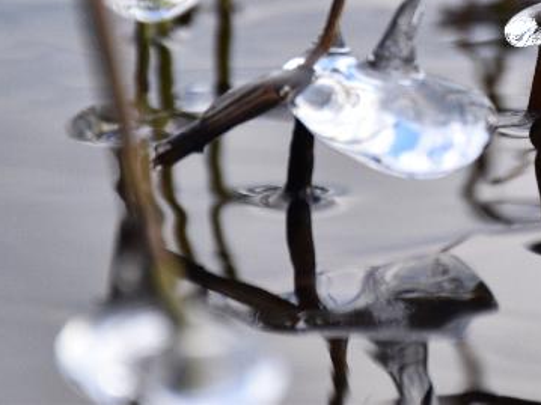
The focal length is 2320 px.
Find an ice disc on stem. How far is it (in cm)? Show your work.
Position in the image: (395, 107)
Edge pixels: (314, 79), (487, 140)
Apparent span = √((487 - 314)² + (140 - 79)²) = 183 px
Actual span ≈ 4.8 cm
Depth = focal length × actual span / apparent span = 2320 × 4.8 / 183 = 60.9 cm
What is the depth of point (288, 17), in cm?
81.6
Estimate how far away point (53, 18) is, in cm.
80.8
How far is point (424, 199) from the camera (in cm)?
66.0
